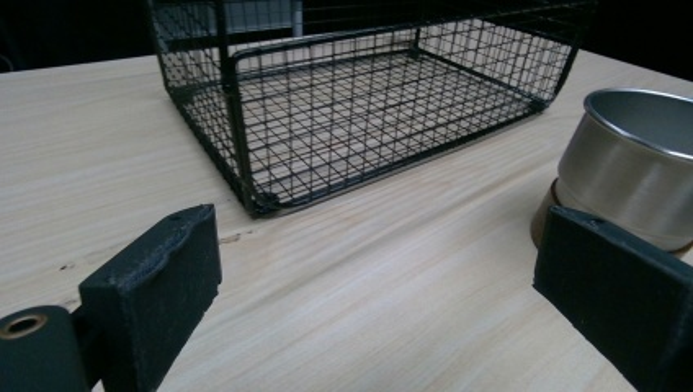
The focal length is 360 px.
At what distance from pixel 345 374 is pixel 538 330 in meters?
0.094

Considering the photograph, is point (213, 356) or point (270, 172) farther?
point (270, 172)

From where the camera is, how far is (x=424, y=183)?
258 millimetres

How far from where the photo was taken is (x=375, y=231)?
21.6 cm

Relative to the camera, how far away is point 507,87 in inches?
15.70

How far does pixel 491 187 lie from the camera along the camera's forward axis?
0.258m

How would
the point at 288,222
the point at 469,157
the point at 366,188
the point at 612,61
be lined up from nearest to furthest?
the point at 288,222 → the point at 366,188 → the point at 469,157 → the point at 612,61

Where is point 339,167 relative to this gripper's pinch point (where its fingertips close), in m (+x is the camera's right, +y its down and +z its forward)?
(-0.015, -0.029, 0.151)

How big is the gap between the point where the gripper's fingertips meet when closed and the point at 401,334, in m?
0.076

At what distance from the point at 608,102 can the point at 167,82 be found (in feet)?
1.112

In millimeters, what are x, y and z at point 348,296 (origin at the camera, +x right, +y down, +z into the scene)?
(1, 50, 178)

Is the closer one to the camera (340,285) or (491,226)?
(340,285)

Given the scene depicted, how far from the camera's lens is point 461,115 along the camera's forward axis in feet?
1.094

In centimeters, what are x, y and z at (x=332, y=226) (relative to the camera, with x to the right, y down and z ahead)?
(-0.9, 1.8, 21.8)

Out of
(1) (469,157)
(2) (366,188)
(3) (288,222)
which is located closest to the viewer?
(3) (288,222)

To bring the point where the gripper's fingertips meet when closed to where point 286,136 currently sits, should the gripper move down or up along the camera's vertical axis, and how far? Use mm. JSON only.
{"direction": "up", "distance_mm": 57}

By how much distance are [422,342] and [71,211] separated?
0.218 m

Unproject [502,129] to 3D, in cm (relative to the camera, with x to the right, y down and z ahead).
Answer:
(14.5, -6.2, 33.0)

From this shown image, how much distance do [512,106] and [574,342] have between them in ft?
0.867

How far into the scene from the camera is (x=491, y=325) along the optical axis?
6.60 inches

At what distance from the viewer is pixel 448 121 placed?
0.330 metres

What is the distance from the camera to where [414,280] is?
7.37 inches

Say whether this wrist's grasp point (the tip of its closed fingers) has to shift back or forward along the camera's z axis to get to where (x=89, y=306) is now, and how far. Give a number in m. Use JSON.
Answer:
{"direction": "back", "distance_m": 0.059}

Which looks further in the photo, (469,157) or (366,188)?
(469,157)

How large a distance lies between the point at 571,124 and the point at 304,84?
274 mm

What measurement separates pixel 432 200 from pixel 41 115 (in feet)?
1.101

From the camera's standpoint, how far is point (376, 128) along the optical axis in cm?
31.3
